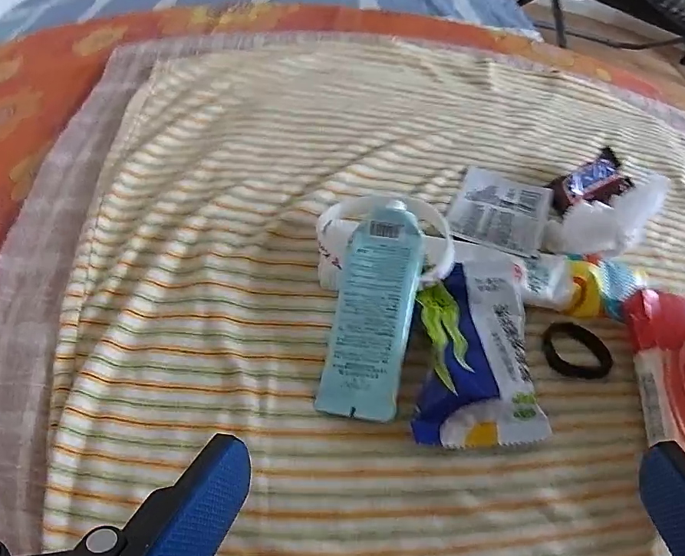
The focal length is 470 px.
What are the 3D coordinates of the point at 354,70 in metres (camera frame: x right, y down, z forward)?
(0.004, -0.176, 0.378)

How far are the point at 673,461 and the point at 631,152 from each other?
0.374 metres

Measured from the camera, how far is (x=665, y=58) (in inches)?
56.16

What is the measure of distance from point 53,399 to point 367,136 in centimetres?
25.8

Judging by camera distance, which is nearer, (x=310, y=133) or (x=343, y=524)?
(x=343, y=524)

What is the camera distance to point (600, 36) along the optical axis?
1419mm

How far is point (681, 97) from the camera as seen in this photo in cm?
122.1

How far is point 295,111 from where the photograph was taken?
0.336 metres

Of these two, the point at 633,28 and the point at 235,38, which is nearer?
the point at 235,38

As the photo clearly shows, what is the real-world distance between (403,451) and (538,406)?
0.213 ft

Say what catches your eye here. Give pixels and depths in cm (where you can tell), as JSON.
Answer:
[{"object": "blue snack wrapper", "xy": [477, 361], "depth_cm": 20.5}, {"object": "black hair tie", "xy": [578, 350]}, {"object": "light blue pouch", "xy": [371, 319], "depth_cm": 21.6}]

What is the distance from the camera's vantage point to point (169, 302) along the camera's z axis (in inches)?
9.31

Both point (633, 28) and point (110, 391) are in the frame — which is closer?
point (110, 391)

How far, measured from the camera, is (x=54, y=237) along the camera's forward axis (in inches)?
10.37

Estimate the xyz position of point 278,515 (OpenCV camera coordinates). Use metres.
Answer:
(-0.030, 0.097, 0.179)

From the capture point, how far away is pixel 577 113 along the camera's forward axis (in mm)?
386

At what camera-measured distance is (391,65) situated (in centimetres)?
39.3

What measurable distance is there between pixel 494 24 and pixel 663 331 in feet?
1.752
